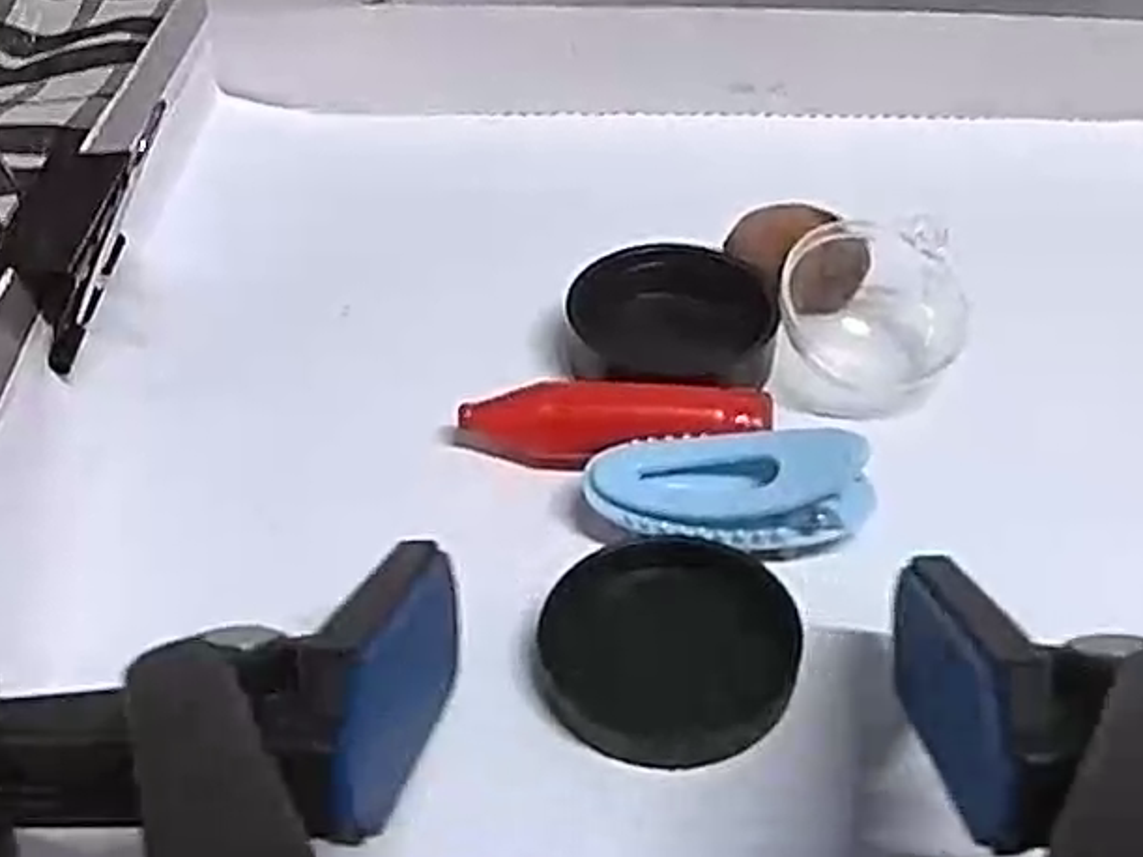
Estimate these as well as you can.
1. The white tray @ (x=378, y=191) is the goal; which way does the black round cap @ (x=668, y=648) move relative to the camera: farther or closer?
farther
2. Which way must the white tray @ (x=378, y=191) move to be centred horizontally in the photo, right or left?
right
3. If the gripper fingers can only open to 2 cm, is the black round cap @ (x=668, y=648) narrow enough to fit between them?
no
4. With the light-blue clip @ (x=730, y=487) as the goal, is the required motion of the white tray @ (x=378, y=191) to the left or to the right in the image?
right
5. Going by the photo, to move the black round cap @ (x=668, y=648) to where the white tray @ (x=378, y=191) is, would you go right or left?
left
